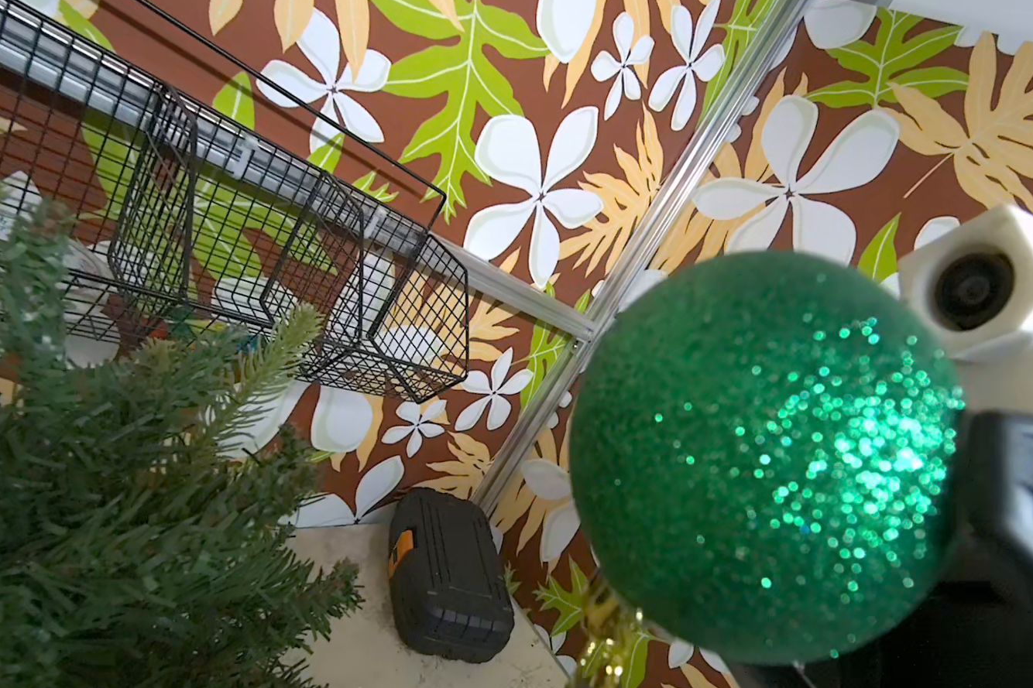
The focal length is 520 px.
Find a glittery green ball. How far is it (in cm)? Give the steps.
Position in the image: (767, 412)
Edge pixels: (732, 658), (789, 253)
Apparent size = sqrt((789 - 732)^2 + (658 - 253)^2) = 409 px
Physical size: about 5.0 cm
Depth = focal length * physical size / apparent size = 520 * 5.0 / 409 = 6.4 cm
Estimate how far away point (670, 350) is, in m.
0.063
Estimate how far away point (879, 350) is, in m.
0.059
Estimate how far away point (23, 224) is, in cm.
13.3
